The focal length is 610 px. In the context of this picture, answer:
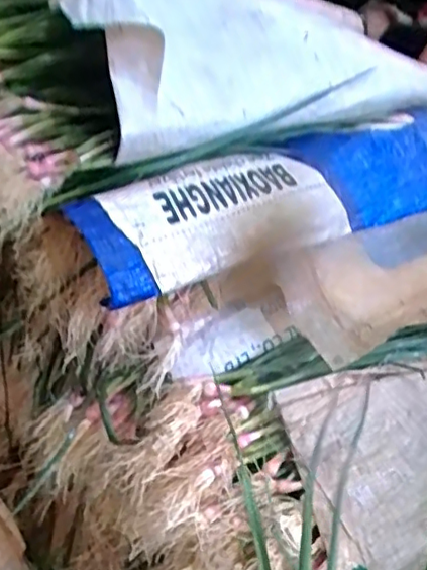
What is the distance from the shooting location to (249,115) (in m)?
0.68

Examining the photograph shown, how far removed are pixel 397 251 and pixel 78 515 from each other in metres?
0.47

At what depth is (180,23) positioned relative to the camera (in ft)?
1.98

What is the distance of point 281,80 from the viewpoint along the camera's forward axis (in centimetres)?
69.1

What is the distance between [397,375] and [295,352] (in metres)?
0.11

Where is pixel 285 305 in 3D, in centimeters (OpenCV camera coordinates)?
(7.7, 2.2, 66.0)

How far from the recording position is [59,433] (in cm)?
60.4

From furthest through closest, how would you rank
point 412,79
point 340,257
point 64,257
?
point 412,79 → point 340,257 → point 64,257

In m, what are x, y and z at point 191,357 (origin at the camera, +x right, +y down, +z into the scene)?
(-0.023, 0.075, 0.631)

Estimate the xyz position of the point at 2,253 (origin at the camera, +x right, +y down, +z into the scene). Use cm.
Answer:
(-21.7, -3.3, 62.9)

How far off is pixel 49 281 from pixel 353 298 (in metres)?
0.32

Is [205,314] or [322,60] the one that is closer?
[205,314]

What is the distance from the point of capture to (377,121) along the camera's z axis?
0.79 m

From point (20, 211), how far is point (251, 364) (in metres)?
0.28

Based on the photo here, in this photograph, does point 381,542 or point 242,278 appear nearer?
point 381,542

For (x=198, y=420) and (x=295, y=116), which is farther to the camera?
(x=295, y=116)

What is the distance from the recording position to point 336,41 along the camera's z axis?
74.7 centimetres

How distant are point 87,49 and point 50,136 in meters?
0.10

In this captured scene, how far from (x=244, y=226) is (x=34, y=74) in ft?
0.87

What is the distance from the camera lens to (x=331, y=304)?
650 millimetres

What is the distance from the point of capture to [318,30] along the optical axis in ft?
2.41

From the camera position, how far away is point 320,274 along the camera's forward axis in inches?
25.73

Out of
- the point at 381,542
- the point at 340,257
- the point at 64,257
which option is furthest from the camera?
the point at 340,257
